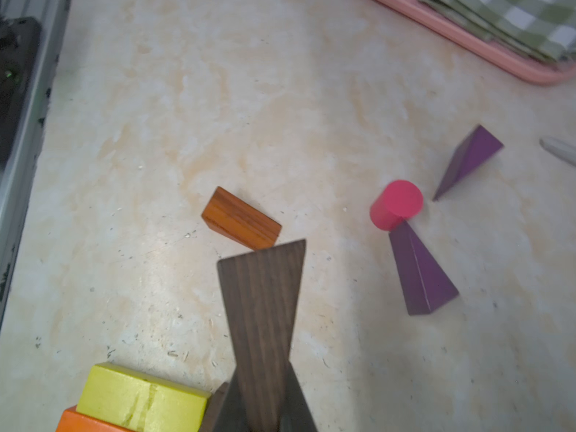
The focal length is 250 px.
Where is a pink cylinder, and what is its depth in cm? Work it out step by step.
Pixel: (398, 204)
Endpoints: (382, 192), (408, 218)
Size in pixels = √((408 - 382)² + (218 - 192)²) = 37 px
True size ≈ 2.7 cm
Distance from the camera = focal length × true size / size in pixels = 250 × 2.7 / 37 = 18.2 cm
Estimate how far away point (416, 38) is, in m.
0.284
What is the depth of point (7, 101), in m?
0.254
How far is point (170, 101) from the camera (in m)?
0.274
